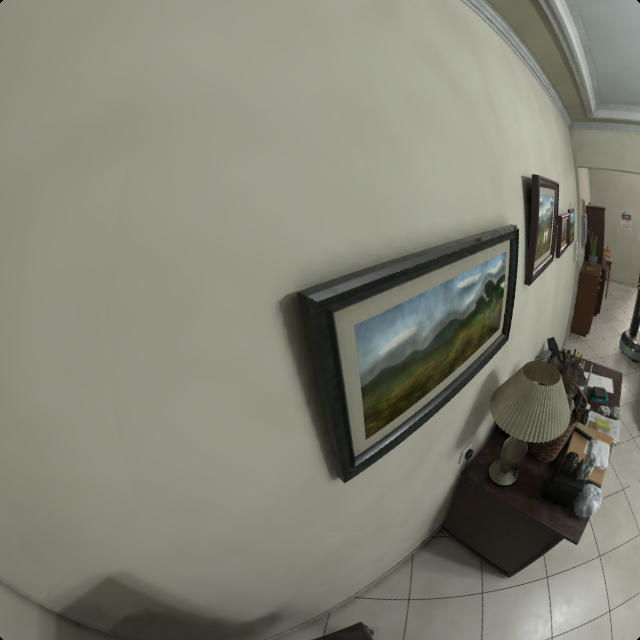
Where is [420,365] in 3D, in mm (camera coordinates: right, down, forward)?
(199, 90, 506)

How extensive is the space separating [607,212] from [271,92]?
7699mm

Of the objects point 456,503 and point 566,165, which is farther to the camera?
point 566,165

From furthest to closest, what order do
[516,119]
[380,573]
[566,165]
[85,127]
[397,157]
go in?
[566,165] → [380,573] → [516,119] → [397,157] → [85,127]

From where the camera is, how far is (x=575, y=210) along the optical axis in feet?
5.571

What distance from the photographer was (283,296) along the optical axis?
0.334m

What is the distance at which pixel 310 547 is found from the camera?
1.760ft

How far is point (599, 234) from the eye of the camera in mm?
2420

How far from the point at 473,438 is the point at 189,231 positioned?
1.198 m

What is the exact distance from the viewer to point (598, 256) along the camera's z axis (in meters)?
2.552

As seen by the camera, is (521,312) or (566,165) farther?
(566,165)

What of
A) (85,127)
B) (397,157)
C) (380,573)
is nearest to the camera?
(85,127)

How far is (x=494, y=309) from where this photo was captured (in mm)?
664

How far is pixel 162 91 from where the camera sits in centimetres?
18.5

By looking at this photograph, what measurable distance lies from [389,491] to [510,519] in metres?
0.805

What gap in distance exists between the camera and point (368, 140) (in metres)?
0.338

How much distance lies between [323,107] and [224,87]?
0.446 ft

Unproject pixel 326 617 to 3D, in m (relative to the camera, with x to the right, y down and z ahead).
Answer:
(0.037, 1.708, 0.877)

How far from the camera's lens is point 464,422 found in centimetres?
80.3

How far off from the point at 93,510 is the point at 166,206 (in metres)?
0.451

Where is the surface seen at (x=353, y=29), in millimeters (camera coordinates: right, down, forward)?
(56, -484, 262)

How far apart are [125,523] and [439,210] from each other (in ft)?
2.585

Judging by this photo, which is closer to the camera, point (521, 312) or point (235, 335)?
point (235, 335)
